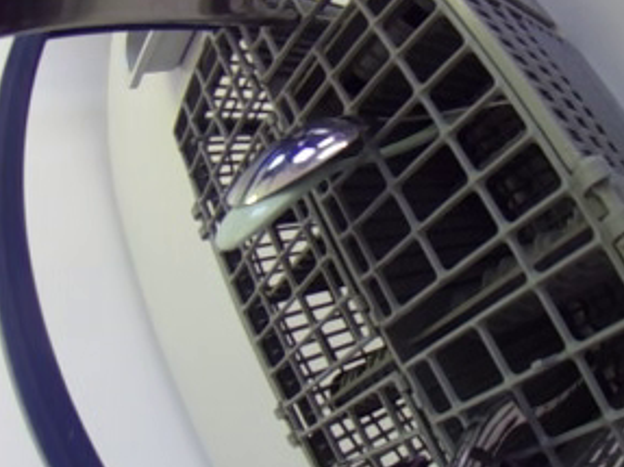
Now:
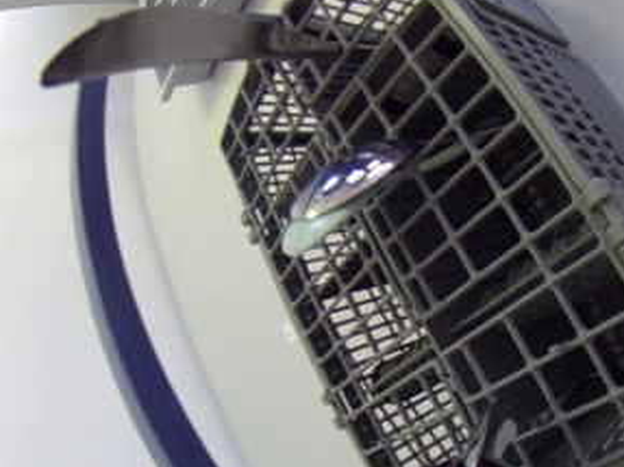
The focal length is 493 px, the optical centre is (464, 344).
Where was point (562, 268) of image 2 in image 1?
[546, 266]
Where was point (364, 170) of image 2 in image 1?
[314, 149]
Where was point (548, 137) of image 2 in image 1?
[533, 108]
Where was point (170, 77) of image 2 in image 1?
[139, 62]
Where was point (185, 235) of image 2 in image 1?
[150, 231]
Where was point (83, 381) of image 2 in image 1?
hidden
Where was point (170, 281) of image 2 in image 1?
[135, 279]
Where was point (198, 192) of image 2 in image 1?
[164, 186]
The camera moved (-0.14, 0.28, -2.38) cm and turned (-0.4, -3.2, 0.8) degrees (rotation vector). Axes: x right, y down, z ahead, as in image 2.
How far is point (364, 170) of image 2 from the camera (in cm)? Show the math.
Match in image 1: (314, 149)
Lens distortion: too large to triangulate
Depth by eye ≈ 13.4 cm
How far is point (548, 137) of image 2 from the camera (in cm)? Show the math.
Match in image 1: (533, 108)
Lens distortion: too large to triangulate
Depth by eye ≈ 12.2 cm
